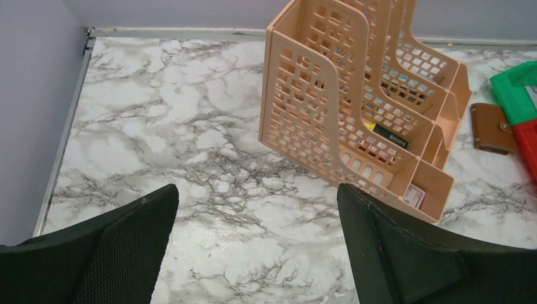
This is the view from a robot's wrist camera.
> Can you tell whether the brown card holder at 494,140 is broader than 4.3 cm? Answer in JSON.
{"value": true}
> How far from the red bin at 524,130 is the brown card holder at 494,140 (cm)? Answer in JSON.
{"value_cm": 5.5}
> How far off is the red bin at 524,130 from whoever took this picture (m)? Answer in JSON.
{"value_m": 0.541}
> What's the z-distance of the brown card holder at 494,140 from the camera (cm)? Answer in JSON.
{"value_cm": 55.2}
